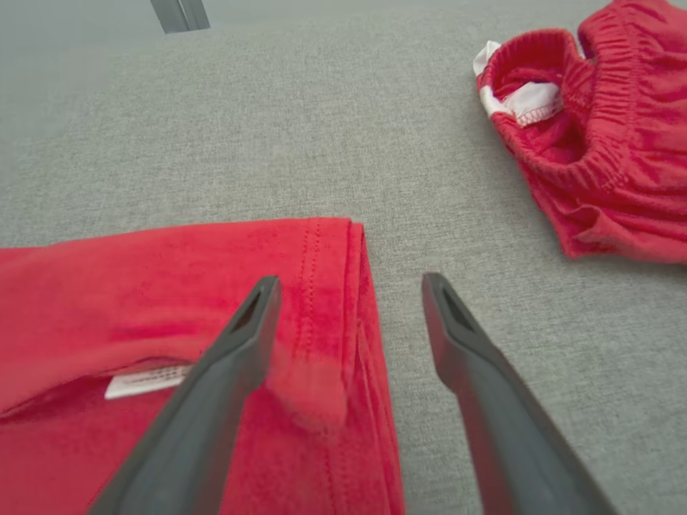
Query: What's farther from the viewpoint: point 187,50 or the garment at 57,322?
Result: point 187,50
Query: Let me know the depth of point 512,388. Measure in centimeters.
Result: roughly 6.9 centimetres
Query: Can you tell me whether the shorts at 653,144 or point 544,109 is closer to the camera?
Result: the shorts at 653,144
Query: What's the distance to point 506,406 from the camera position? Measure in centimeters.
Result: roughly 6.6 centimetres
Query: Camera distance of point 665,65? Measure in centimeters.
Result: roughly 14.6 centimetres
